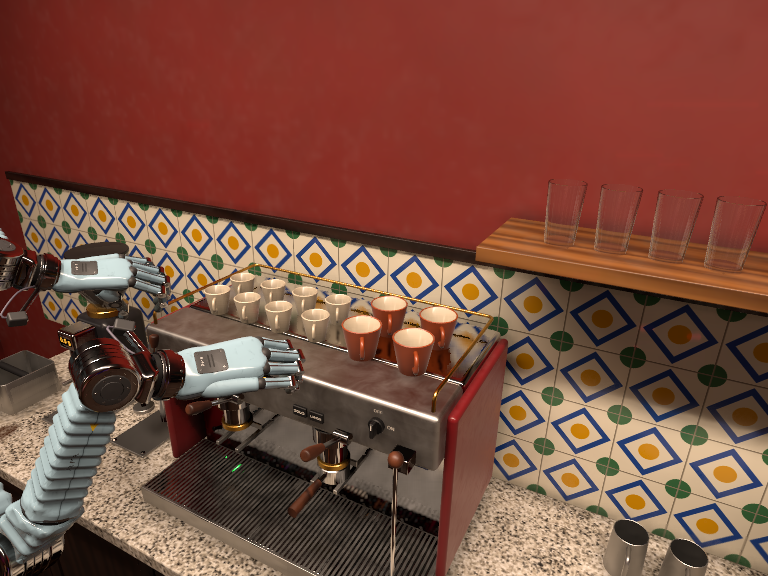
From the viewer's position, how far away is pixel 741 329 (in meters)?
1.02

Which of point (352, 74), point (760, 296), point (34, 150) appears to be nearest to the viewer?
point (760, 296)

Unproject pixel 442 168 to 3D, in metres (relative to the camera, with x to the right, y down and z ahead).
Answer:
(0.134, -0.274, 1.202)

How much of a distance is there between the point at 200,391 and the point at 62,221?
1.64 meters

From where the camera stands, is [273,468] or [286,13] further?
[273,468]

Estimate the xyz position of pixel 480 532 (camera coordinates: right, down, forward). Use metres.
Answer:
(0.231, 0.585, 1.254)

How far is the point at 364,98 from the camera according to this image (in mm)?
1233

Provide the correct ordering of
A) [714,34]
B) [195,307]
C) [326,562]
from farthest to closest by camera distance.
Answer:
[195,307]
[326,562]
[714,34]

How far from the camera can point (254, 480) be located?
133.2cm

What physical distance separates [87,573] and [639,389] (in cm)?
152.6

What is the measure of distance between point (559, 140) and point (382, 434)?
26.86 inches

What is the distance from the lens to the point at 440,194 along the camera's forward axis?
1.23 meters

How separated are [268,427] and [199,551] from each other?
1.015 feet

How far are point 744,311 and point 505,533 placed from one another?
0.72 metres

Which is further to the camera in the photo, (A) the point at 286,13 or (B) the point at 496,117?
(A) the point at 286,13

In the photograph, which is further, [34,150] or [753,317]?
[34,150]

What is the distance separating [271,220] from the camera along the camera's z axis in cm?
147.1

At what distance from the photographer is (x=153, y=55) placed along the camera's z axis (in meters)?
1.49

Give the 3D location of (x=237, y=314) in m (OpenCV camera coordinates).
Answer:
(-0.357, 0.065, 1.278)

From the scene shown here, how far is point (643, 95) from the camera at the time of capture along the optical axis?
97.2cm

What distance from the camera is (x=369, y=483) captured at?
1.23 m

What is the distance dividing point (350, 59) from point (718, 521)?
133.9 centimetres

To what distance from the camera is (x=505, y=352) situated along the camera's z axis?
119.6 centimetres
